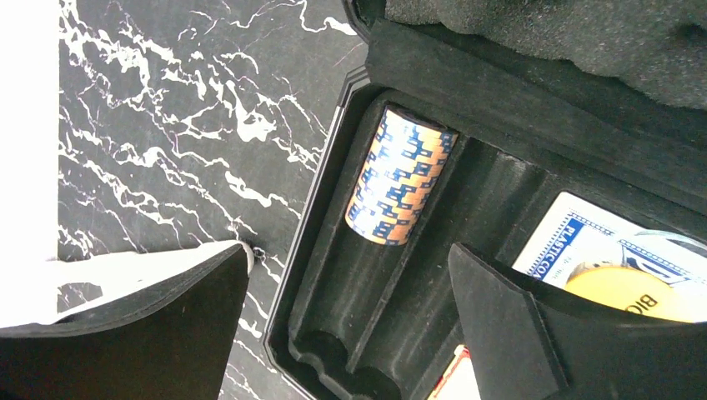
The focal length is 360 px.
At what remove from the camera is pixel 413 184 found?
18.0 cm

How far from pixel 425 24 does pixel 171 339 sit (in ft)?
0.471

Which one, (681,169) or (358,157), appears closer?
(681,169)

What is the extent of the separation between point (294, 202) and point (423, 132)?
5.34 inches

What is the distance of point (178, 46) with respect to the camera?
0.993ft

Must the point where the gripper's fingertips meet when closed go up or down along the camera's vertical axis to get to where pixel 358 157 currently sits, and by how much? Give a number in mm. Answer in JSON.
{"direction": "up", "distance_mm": 45}

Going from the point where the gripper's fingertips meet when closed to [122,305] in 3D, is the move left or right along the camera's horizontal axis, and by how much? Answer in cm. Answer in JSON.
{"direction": "left", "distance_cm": 5.3}

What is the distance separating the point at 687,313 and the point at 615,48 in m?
0.110

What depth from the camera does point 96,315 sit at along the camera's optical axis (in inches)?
3.02

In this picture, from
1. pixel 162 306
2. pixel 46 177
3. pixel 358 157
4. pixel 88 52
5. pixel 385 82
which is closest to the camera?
pixel 162 306

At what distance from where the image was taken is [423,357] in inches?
9.13

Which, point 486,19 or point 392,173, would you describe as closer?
point 486,19

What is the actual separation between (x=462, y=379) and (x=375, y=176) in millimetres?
127

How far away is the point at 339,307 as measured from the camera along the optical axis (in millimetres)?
263

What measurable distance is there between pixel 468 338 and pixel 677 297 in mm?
91

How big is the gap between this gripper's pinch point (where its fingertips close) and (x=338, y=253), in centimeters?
9.2

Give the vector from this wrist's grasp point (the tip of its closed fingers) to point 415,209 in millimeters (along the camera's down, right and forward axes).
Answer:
(-16, 34, 42)

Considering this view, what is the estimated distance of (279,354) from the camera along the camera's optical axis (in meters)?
0.253

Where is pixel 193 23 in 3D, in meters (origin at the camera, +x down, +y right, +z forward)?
(-0.145, -0.129, 0.288)

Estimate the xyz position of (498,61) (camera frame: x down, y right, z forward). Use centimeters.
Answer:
(-5.5, 5.6, 14.0)

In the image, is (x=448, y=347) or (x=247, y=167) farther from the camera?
(x=247, y=167)

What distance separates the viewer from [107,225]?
420mm

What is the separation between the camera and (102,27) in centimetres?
34.8

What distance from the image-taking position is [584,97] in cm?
13.1

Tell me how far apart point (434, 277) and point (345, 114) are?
0.372 feet

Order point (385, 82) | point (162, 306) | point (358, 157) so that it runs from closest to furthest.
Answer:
point (162, 306) < point (385, 82) < point (358, 157)

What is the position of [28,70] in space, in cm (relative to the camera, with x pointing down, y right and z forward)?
(-14.2, -34.7, 38.1)
